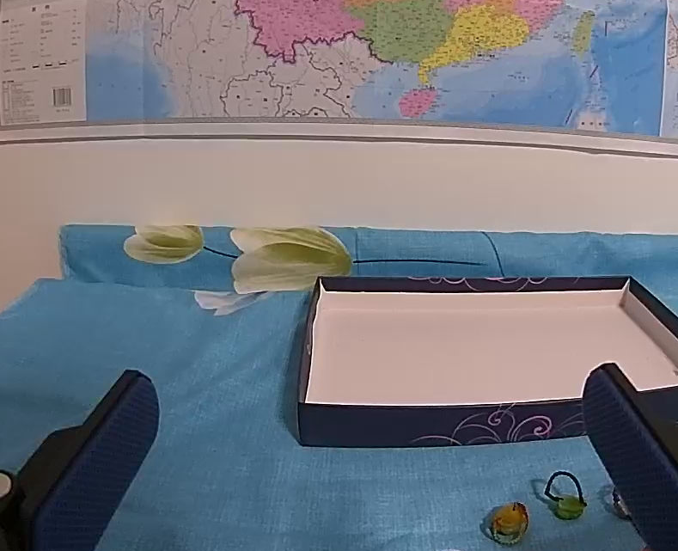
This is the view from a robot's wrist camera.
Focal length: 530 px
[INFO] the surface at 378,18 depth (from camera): 466 millimetres
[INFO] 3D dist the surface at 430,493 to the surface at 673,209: 465 millimetres
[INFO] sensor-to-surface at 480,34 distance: 466 millimetres
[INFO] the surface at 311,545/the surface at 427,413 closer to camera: the surface at 311,545
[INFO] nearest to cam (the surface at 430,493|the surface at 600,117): the surface at 430,493
